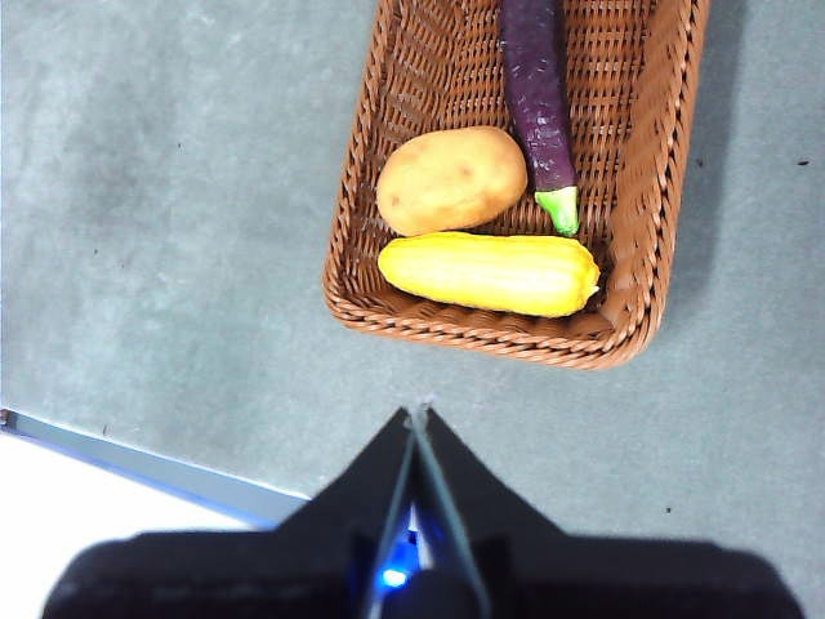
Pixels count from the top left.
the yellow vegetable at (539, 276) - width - 4.2 centimetres
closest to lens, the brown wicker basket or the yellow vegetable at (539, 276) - The yellow vegetable
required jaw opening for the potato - 5.7 centimetres
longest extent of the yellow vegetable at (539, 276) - 13.0 centimetres
